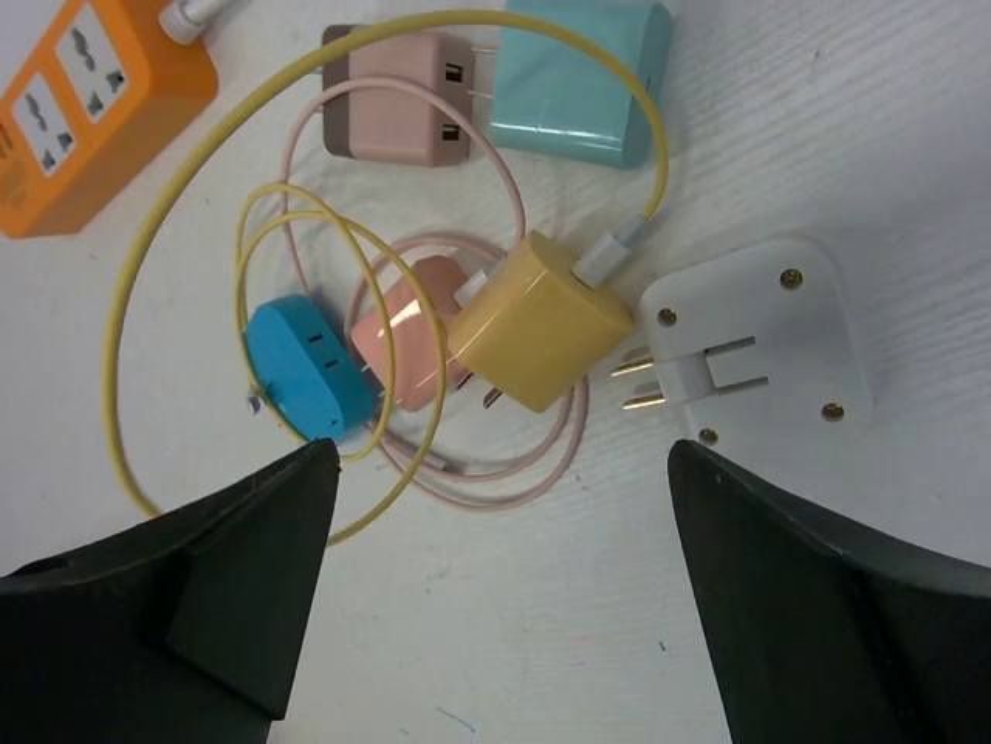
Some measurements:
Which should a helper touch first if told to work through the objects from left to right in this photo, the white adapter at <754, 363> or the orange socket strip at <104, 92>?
the orange socket strip
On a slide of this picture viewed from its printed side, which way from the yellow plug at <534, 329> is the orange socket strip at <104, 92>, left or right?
left
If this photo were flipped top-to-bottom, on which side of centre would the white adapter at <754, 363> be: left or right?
right
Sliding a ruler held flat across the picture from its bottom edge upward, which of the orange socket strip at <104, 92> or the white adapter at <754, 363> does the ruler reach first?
the white adapter
